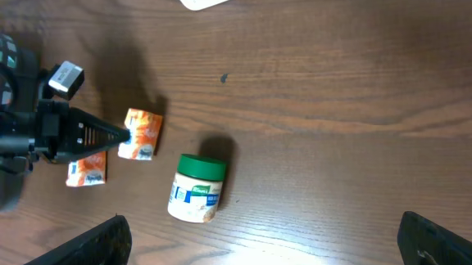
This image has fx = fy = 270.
How far apart are the fingertips and the green-lidded jar located at (201,170)?
Around 0.266 meters, I'd say.

